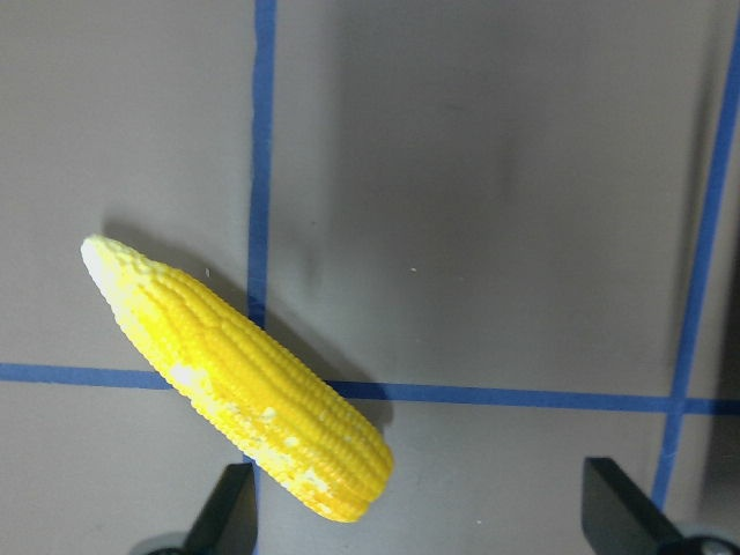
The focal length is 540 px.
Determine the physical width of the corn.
48 mm
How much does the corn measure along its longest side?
190 mm
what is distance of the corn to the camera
250 mm
